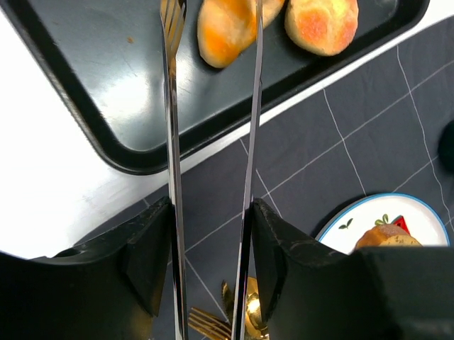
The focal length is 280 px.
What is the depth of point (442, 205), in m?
0.34
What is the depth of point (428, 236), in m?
0.33
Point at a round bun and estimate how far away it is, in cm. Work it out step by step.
Pixel: (323, 21)
Edge pixels: (285, 28), (357, 28)
Span in the image = 357 - 285 = 72 px
Actual span ≈ 6.2 cm
Depth = focal length × actual span / span in the image = 280 × 6.2 / 72 = 24.1 cm
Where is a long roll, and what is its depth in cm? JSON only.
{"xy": [227, 32], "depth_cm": 20.5}
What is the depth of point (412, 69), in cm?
29.6
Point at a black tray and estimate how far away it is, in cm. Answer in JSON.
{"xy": [85, 106], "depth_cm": 20.8}
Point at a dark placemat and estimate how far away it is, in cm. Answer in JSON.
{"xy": [333, 142], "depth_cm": 28.2}
